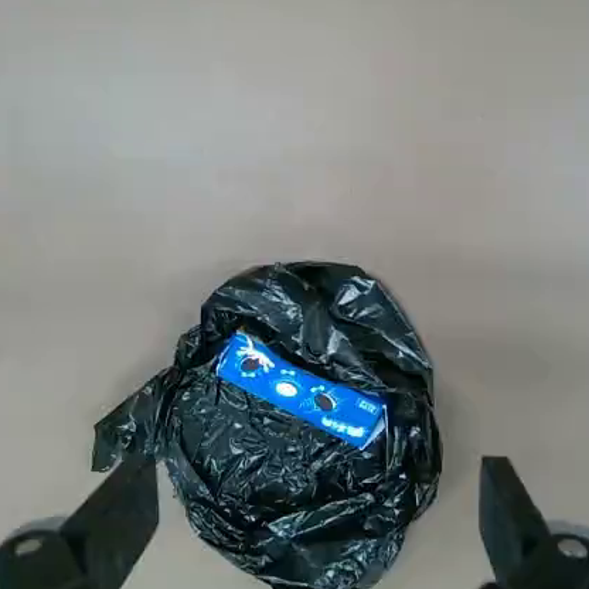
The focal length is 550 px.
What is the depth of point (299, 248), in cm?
60.9
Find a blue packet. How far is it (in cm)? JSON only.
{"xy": [353, 416], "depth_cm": 57.5}
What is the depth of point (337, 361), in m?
0.54
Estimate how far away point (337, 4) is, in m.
0.57
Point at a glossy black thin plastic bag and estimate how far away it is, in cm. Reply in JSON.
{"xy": [309, 511], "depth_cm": 64.1}
